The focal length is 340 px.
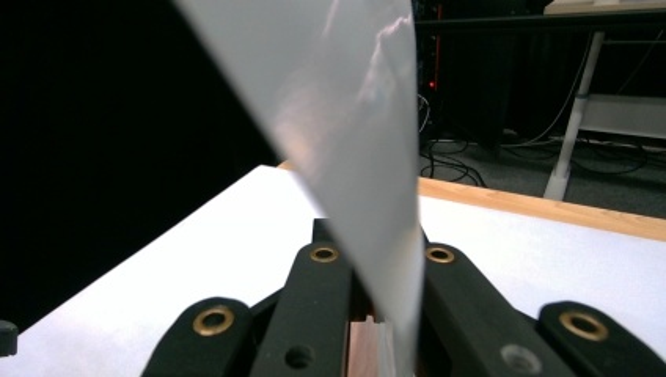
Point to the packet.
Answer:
(354,118)

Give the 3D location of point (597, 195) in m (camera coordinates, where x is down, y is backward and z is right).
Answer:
(0.030, -1.378, 1.079)

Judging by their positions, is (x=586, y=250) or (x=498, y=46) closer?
(x=586, y=250)

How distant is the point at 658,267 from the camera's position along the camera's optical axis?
0.288 meters

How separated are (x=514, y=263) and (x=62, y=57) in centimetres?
99.4

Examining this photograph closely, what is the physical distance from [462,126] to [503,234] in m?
1.481

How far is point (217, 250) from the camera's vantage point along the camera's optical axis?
1.261ft

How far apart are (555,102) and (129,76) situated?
5.751ft

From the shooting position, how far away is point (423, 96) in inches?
70.25

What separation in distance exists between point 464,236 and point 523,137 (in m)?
1.675

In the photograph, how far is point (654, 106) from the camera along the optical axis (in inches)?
47.65

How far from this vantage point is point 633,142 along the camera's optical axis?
1.589 meters

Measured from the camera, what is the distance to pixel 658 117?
4.006 feet

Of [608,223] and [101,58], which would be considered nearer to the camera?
[608,223]

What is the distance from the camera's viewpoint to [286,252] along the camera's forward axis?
36.7 centimetres

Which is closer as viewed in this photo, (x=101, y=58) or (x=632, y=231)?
(x=632, y=231)

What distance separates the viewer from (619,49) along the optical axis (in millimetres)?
1295

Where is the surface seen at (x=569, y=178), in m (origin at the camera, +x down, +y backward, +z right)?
(-0.044, -1.494, 1.044)
